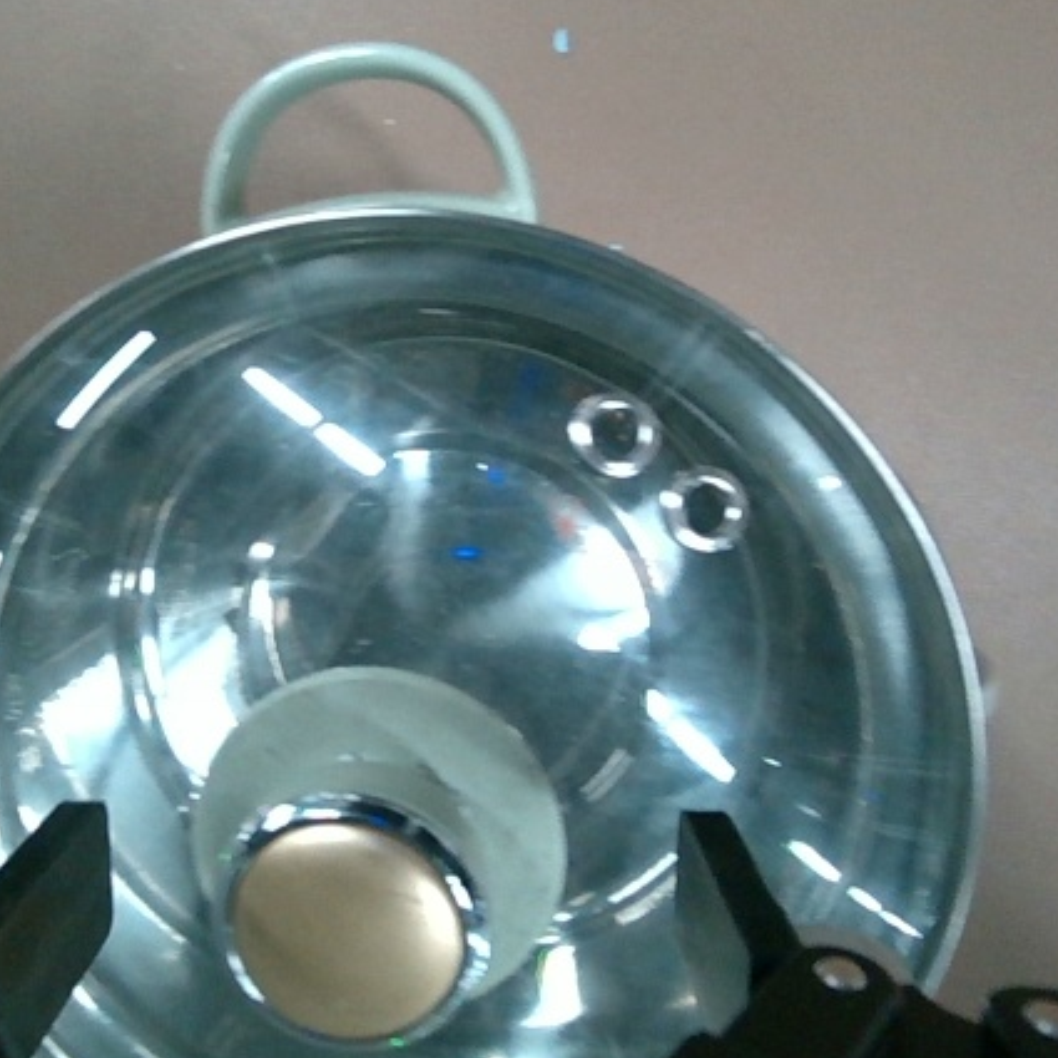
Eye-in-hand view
the knob width: 6.2 centimeters.
the knob z distance from camera: 14.4 centimeters.
